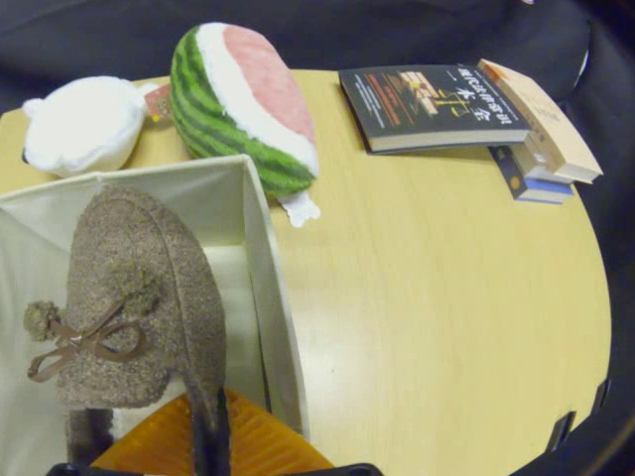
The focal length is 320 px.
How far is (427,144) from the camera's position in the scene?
41.3 cm

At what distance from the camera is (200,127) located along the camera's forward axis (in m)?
0.28

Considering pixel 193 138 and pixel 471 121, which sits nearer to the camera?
pixel 193 138

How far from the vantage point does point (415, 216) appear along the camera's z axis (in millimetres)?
396

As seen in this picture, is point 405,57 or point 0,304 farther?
point 405,57

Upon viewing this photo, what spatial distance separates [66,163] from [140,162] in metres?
0.11

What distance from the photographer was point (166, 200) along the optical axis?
20.9 cm

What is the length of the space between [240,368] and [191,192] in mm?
190

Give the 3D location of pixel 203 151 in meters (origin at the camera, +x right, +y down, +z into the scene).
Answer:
(-0.110, -0.103, 0.300)

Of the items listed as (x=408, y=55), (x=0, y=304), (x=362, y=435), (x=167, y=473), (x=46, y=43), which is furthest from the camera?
(x=408, y=55)

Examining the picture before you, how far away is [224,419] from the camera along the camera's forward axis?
0.10 m

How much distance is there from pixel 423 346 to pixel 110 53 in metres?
0.75

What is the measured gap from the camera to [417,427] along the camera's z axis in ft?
0.91

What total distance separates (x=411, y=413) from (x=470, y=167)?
1.342 ft

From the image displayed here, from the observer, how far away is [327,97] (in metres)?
0.48

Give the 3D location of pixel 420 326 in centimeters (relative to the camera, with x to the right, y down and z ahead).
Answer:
(12.0, 10.7, 33.1)

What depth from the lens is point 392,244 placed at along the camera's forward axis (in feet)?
1.22

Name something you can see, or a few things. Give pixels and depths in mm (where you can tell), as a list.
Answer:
- round light-wood table [451, 317]: 343 mm
- open cream fabric storage box [5, 289]
